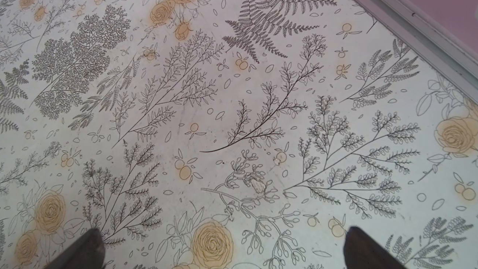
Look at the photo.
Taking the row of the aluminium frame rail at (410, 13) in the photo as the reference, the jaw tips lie below it.
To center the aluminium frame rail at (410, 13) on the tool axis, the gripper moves 8.2 inches right and 1.9 inches up.
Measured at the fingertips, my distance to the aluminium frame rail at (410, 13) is 12.3 inches.
